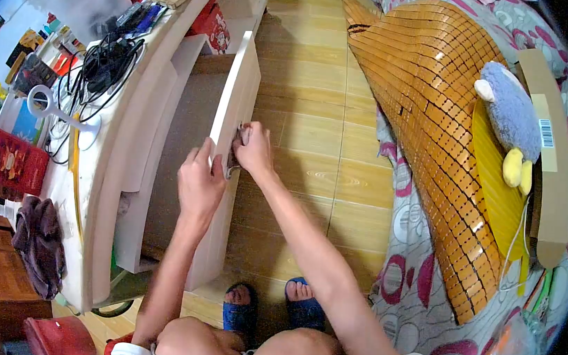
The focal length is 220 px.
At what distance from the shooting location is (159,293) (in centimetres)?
24.2

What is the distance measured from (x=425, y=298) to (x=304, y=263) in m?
0.238

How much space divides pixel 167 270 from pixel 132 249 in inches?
5.07

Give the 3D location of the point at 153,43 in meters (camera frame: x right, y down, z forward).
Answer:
(-0.201, -0.214, 0.242)

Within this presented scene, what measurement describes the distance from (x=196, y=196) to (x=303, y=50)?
80.4cm

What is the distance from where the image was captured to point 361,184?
62.4 centimetres

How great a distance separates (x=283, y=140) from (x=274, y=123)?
0.244 ft

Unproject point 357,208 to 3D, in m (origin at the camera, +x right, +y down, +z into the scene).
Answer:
(0.220, 0.090, 0.611)

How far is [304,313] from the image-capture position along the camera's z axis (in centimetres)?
53.9

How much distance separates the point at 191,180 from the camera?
11.68 inches

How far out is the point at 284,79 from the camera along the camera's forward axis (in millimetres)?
764

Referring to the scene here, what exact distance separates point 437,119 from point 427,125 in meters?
0.029

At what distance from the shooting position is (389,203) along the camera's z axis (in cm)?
59.7

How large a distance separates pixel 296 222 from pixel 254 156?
0.158 m

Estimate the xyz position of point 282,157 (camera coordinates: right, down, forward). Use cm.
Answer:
(-0.5, -6.3, 68.8)

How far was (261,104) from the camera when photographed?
2.474 ft

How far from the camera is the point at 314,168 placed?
0.657m

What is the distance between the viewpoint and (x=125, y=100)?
0.225m
